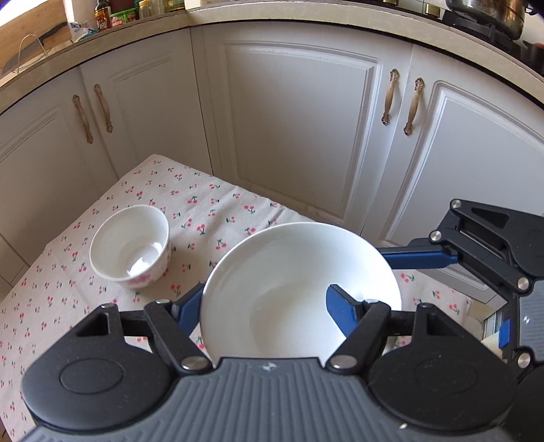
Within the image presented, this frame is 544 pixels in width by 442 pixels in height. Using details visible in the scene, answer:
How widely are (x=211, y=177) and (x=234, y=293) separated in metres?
0.293

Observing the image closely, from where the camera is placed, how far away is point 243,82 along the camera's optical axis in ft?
2.141

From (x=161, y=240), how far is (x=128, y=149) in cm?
47.9

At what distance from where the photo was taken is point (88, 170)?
538 mm

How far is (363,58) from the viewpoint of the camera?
44.0cm

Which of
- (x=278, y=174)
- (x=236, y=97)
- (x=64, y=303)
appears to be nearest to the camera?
(x=64, y=303)

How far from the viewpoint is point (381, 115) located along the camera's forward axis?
513 millimetres

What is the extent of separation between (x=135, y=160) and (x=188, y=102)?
0.266 meters

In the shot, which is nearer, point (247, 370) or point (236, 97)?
point (247, 370)

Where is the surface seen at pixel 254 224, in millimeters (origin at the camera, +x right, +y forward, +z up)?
(-19, 335, 5)

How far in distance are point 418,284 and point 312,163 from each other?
0.540 meters

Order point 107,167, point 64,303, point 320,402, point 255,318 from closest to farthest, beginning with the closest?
1. point 320,402
2. point 255,318
3. point 64,303
4. point 107,167

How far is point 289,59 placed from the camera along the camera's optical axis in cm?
53.2

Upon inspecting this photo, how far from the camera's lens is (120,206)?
14.50 inches

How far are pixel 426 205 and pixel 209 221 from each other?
56.6cm

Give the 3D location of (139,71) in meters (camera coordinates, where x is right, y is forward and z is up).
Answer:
(-0.354, 0.528, 0.430)

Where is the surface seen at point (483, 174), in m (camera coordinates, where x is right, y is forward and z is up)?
(0.500, 0.422, 0.126)

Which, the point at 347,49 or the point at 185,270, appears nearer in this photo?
the point at 185,270

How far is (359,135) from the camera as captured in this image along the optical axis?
0.589m

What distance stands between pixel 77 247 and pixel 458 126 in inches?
29.96

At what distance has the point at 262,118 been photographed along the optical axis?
0.714m

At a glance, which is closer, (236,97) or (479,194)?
(479,194)

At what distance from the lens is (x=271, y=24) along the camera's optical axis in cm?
47.5
